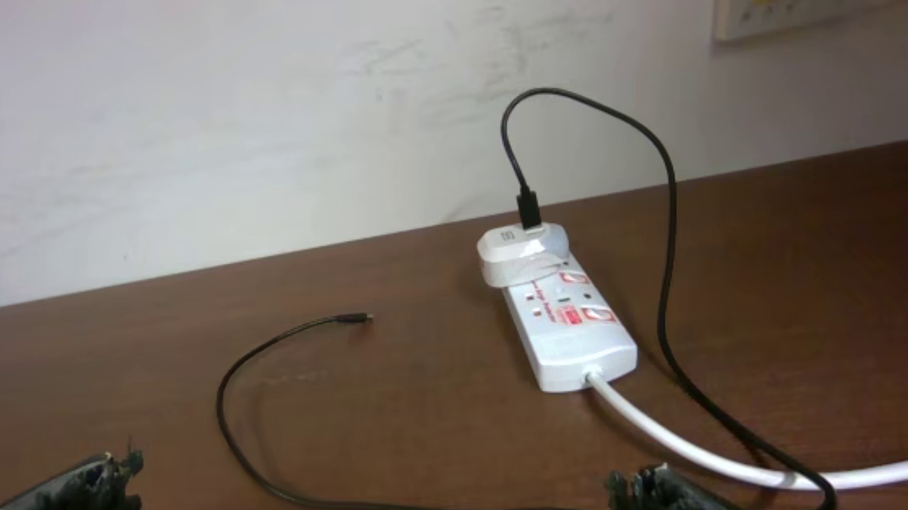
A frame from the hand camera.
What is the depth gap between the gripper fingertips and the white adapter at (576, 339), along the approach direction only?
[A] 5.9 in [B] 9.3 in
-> B
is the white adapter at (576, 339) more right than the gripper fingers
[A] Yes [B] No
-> A
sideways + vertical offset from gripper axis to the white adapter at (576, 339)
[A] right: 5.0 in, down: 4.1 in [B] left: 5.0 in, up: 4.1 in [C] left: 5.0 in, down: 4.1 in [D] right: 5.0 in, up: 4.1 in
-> A
